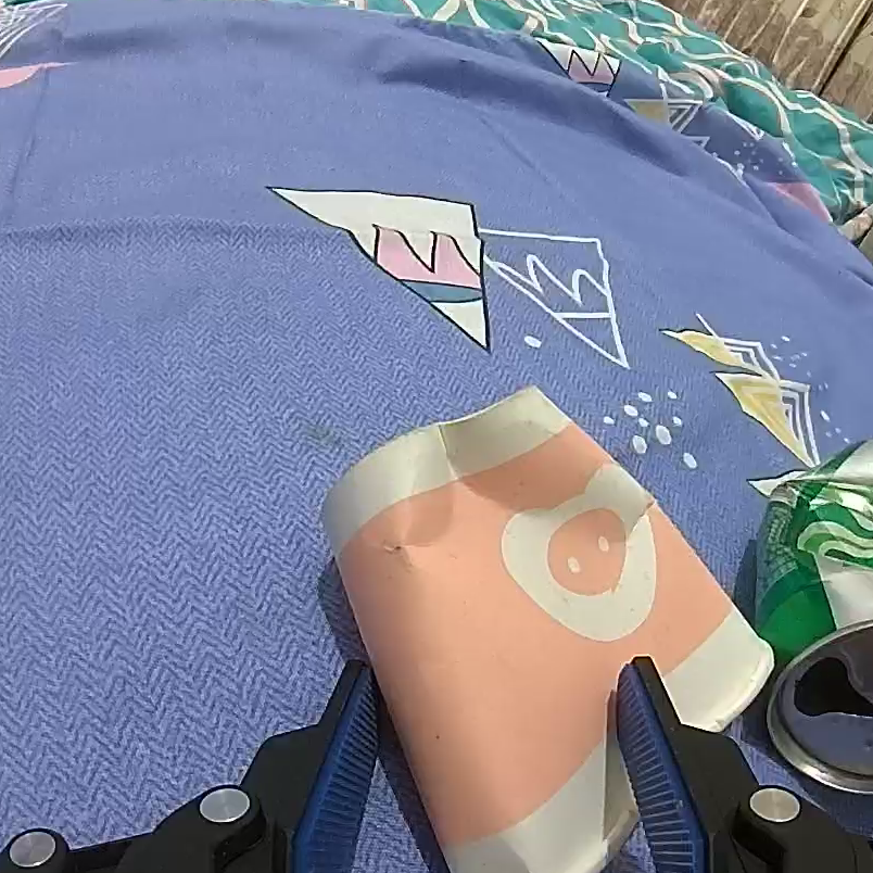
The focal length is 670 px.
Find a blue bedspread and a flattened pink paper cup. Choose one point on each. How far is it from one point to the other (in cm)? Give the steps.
Blue bedspread: pixel (27, 443), depth ~ 12.5 cm
Flattened pink paper cup: pixel (516, 617), depth ~ 11.1 cm
Difference across the image ~ 11.7 cm
Depth difference = 12.5 - 11.1 = 1.4 cm
Total distance = sqrt(difference across the image**2 + depth difference**2) = sqrt(11.7**2 + 1.4**2) = 11.8 cm
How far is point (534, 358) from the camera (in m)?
0.22
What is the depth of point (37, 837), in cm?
6.2
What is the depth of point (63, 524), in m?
0.12
